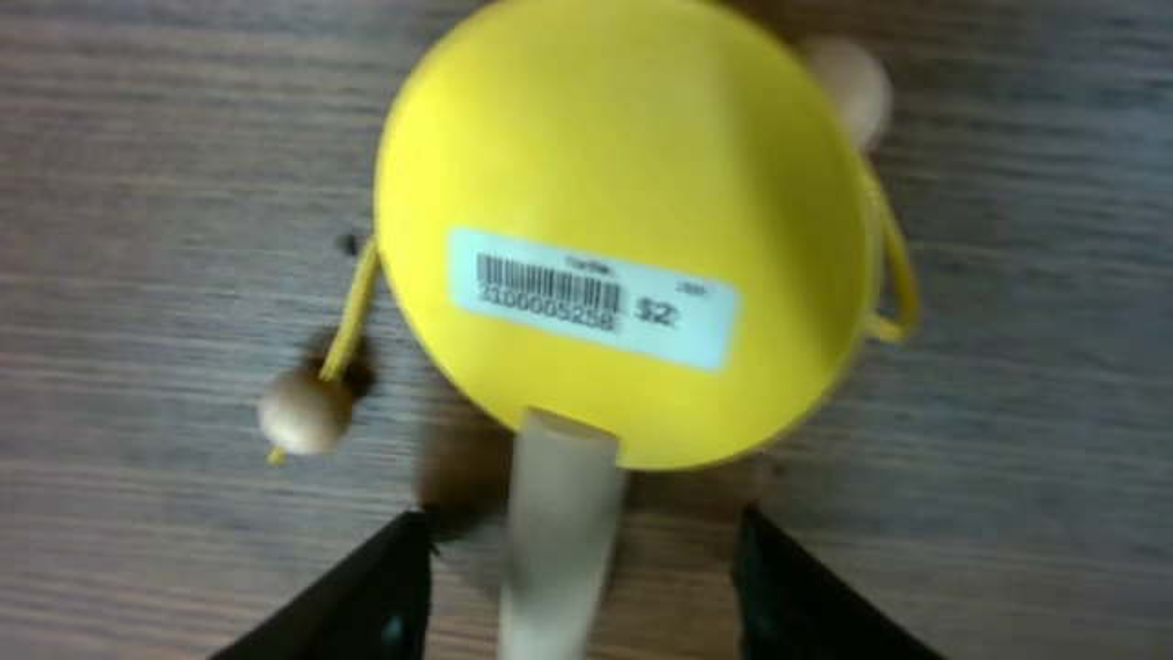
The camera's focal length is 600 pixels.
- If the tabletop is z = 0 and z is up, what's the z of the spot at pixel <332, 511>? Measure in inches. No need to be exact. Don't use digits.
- zero inches
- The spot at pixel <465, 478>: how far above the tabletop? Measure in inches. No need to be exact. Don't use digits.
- zero inches
